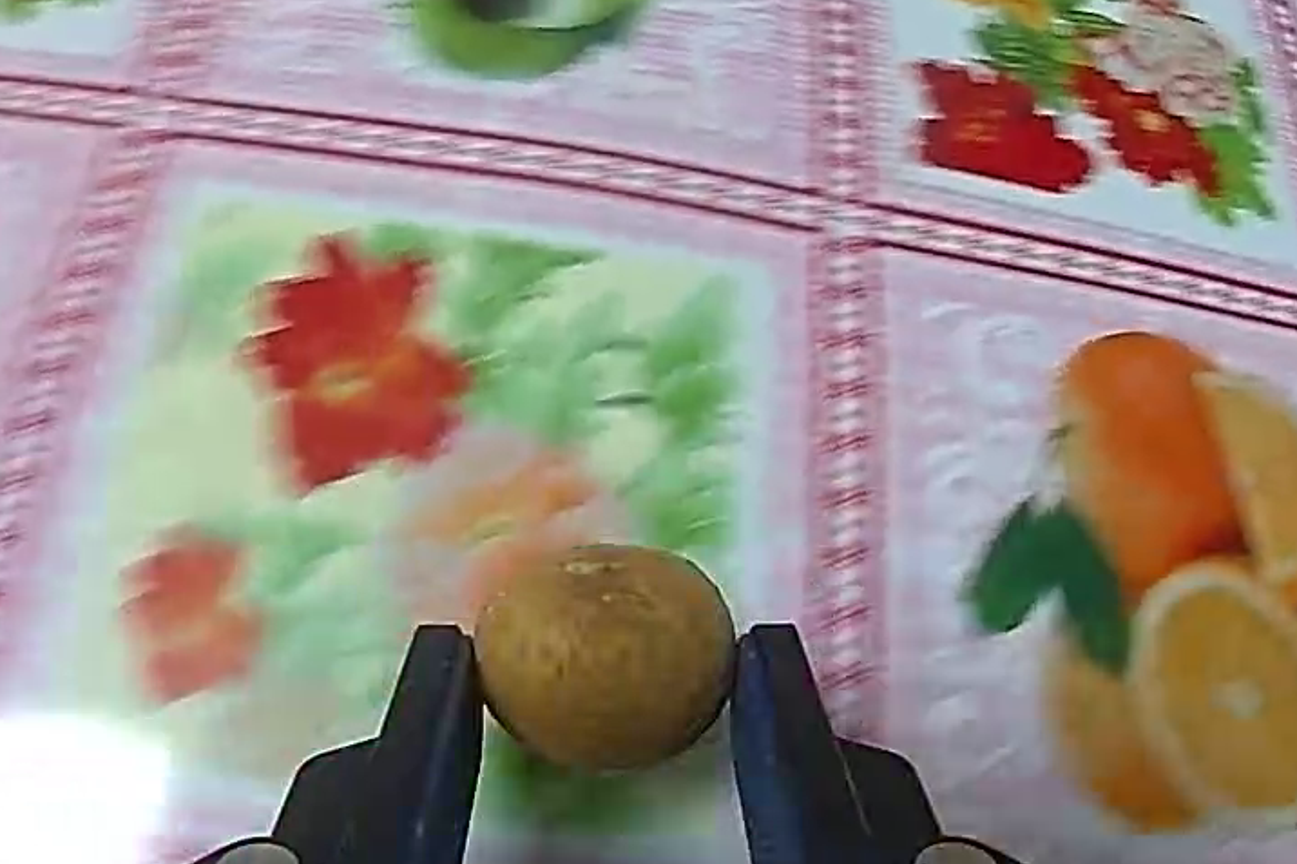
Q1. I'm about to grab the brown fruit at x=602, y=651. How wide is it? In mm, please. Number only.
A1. 28

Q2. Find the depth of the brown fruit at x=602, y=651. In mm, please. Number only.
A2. 114

